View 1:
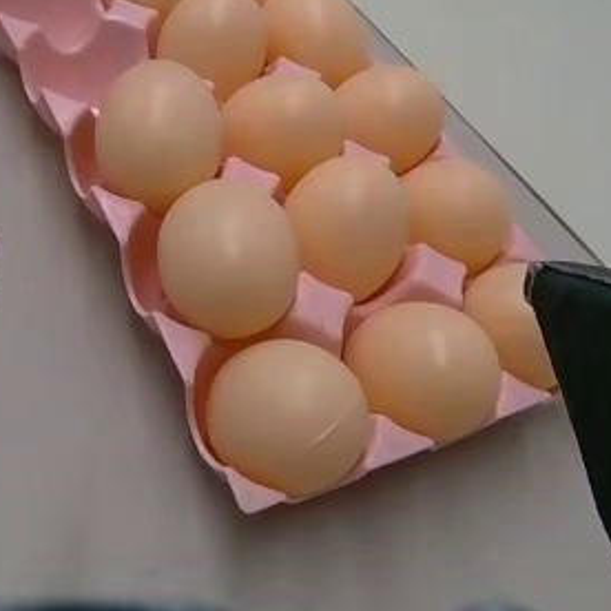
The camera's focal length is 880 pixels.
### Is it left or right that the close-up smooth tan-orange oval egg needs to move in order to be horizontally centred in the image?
left

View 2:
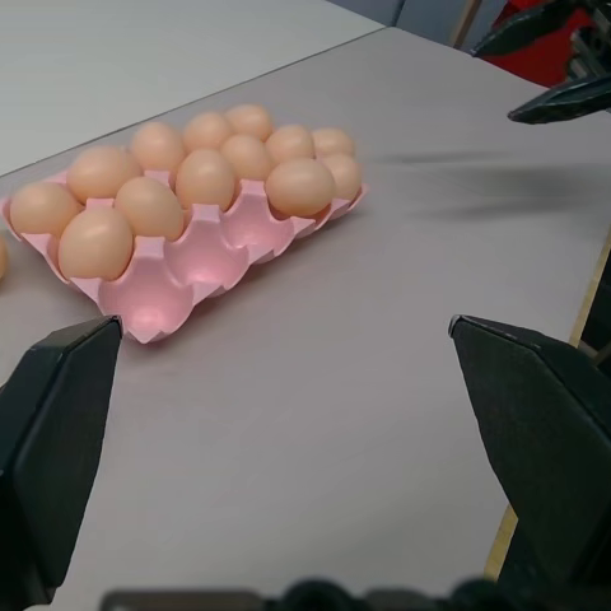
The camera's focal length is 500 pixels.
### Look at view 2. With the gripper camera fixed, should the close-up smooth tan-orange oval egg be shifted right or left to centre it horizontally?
right

